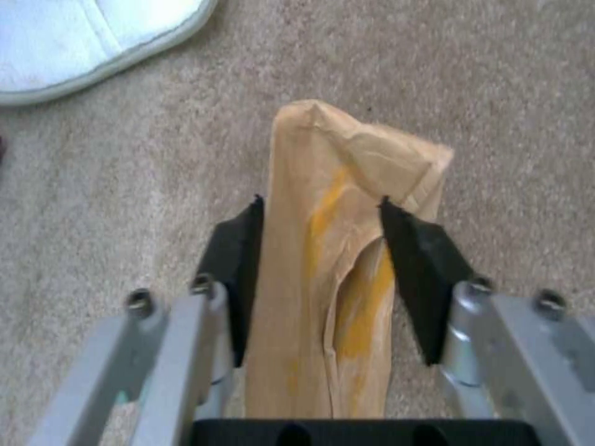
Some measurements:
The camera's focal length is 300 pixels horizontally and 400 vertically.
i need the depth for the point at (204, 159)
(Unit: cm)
Around 23.1 centimeters
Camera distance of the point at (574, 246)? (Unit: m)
Around 0.168 meters
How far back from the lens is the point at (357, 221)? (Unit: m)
Around 0.156 meters
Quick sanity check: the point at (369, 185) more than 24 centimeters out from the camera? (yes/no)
No
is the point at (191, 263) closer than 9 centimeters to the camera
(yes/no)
No
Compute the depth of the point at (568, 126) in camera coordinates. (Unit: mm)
Around 181 millimeters
